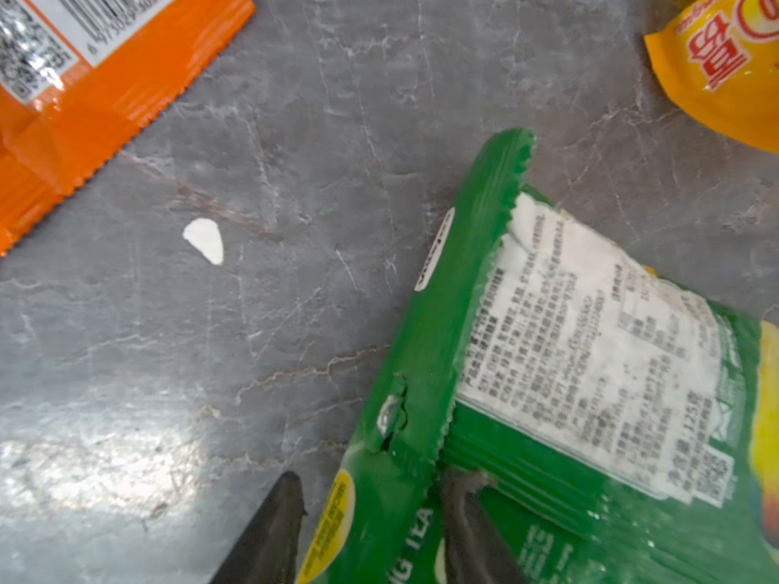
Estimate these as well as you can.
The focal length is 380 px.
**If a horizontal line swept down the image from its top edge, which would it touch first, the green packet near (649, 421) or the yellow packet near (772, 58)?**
The yellow packet.

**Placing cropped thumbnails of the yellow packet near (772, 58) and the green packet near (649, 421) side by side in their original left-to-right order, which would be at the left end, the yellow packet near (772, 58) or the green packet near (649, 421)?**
The green packet.

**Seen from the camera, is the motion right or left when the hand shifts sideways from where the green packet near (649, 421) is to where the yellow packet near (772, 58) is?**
Right.

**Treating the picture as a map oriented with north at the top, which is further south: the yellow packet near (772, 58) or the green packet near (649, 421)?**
The green packet.

